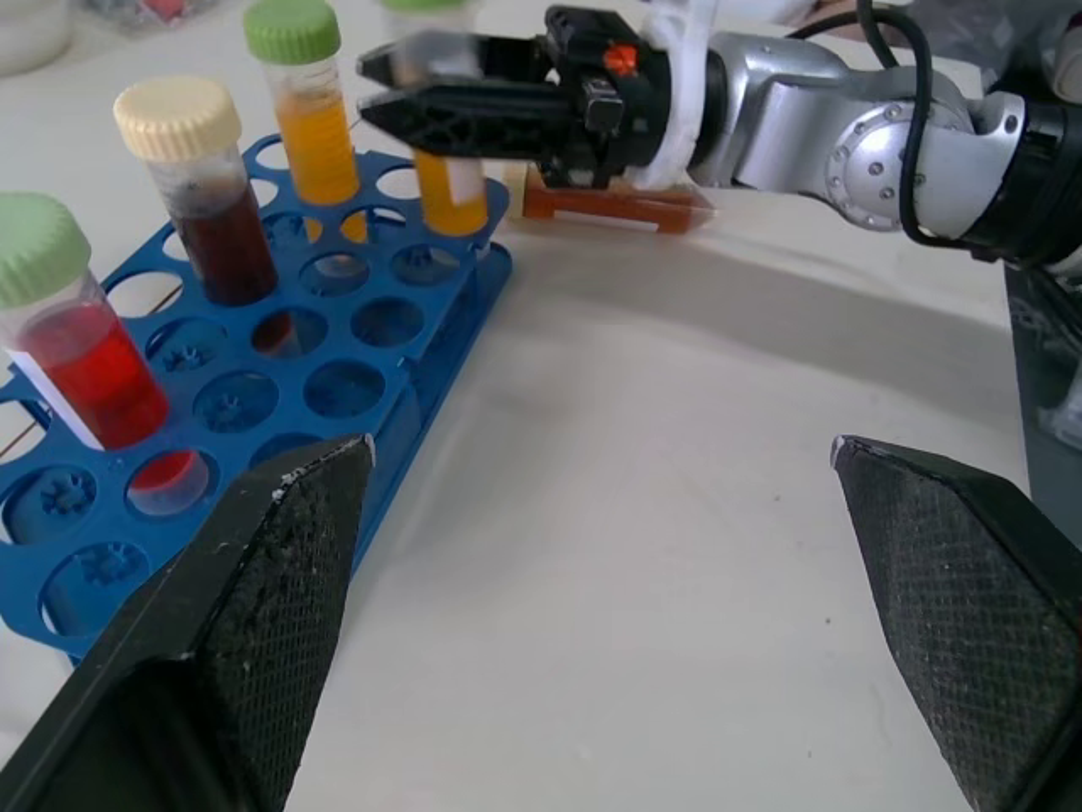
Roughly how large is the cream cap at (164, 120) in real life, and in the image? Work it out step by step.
Real size ≈ 3.4 cm
Edges: (120, 132), (232, 104)
Size in pixels = √((232 − 120)² + (132 − 104)²) = 115 px
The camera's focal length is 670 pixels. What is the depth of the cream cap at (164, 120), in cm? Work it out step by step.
Distance from the camera = focal length × real size ÷ size in pixels = 670 × 3.4 ÷ 115 = 19.8 cm
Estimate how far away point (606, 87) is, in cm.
23.7
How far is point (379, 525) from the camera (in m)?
0.249
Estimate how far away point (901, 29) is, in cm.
25.4
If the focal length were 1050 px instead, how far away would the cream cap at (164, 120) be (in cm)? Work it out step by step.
Distance from the camera = focal length × real size ÷ size in pixels = 1050 × 3.4 ÷ 115 = 31.0 cm
